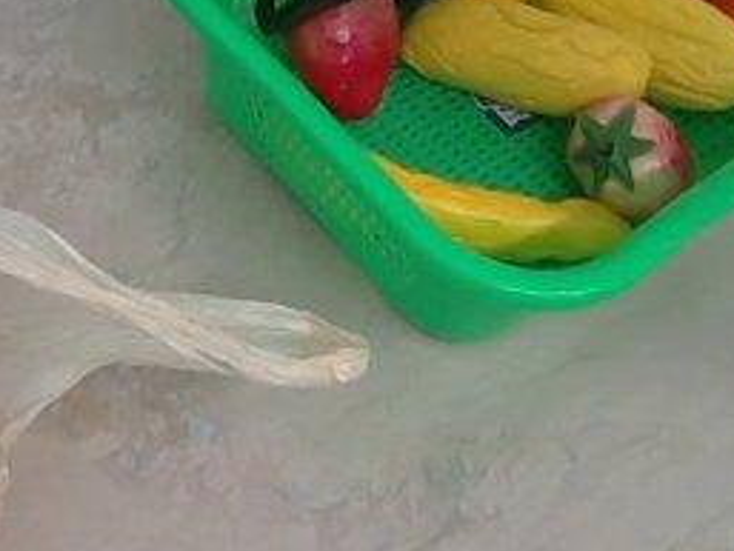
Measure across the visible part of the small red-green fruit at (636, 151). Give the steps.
Real size: about 5.1 cm
Edge pixels: (580, 189), (675, 126)
Size in pixels = sqrt((675 - 580)^2 + (189 - 126)^2) = 114 px
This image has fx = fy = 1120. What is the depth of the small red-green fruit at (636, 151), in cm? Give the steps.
Depth = focal length * real size / size in pixels = 1120 * 5.1 / 114 = 50.1 cm
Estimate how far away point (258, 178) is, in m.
0.537
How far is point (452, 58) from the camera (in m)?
0.557
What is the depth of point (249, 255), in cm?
51.3
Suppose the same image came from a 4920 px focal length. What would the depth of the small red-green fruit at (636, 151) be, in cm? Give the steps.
Depth = focal length * real size / size in pixels = 4920 * 5.1 / 114 = 220.1 cm
